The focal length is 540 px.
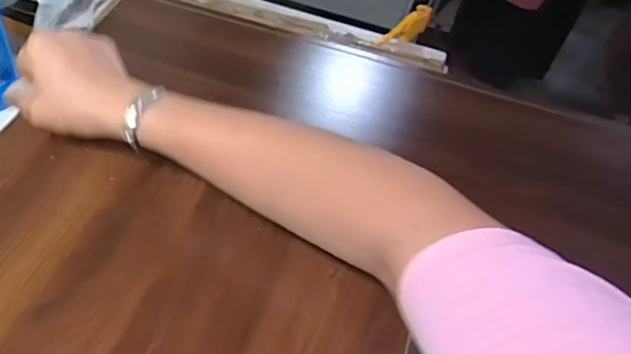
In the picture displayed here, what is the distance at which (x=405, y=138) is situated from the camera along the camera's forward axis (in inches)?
37.27

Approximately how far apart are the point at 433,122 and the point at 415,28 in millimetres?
210

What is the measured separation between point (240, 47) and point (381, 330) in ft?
2.48

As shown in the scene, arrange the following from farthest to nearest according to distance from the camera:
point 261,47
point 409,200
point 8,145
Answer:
point 261,47 > point 8,145 > point 409,200

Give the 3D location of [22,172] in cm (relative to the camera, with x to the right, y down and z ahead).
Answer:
(-23.2, -0.2, 39.5)

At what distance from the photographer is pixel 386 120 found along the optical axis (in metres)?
0.95

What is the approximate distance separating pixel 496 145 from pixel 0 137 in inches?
29.85

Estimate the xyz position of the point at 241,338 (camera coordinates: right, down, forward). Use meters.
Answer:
(-0.050, 0.103, 0.356)

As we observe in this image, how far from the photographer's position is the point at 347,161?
335mm

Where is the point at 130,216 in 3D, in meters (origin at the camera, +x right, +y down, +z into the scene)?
(-0.138, 0.030, 0.388)

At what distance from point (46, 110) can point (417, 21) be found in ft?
2.68

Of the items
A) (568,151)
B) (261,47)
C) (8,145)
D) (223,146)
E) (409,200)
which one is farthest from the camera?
(261,47)

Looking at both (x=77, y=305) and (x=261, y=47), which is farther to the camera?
(x=261, y=47)

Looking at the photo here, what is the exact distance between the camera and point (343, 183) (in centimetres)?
32.8

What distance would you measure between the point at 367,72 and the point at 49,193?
677 millimetres

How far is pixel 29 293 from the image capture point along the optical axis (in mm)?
340

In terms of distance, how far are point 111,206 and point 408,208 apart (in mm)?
214

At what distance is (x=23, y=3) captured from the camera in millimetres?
830

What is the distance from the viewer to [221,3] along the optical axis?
107.2 centimetres

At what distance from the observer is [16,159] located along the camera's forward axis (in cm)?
39.9

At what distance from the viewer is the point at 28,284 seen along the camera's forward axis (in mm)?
343

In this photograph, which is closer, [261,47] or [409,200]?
[409,200]
